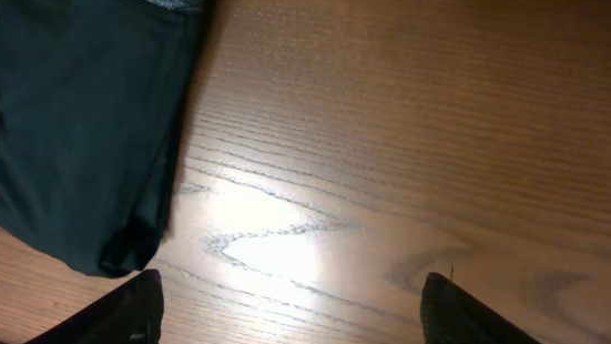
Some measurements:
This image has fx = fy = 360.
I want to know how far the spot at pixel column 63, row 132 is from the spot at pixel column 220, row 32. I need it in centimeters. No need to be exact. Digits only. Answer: 14
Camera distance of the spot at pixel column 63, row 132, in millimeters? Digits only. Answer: 252
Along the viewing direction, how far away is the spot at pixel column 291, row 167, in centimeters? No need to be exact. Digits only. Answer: 25
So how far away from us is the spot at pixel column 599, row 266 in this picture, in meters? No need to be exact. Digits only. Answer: 0.25
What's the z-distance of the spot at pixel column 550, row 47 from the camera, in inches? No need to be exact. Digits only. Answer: 8
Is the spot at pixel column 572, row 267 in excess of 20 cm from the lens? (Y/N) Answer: Y.
